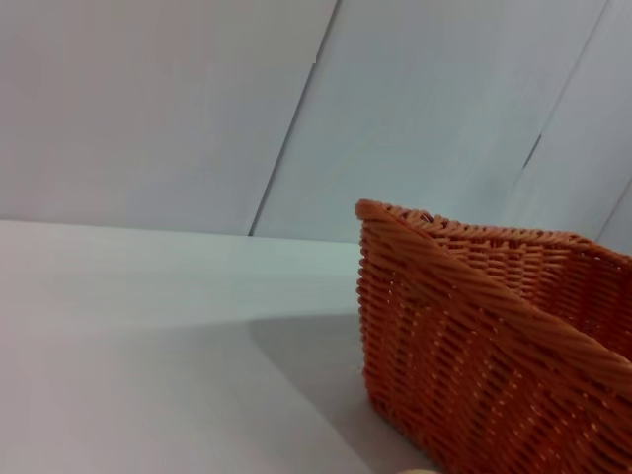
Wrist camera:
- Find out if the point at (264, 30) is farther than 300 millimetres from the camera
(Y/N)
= Y
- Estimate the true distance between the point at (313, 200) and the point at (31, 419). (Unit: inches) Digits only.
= 13.6
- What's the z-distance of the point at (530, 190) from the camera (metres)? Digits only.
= 0.769
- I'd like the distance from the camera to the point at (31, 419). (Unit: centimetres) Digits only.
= 24.5
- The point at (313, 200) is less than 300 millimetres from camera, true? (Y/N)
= N
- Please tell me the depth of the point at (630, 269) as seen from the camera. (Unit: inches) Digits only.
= 18.6
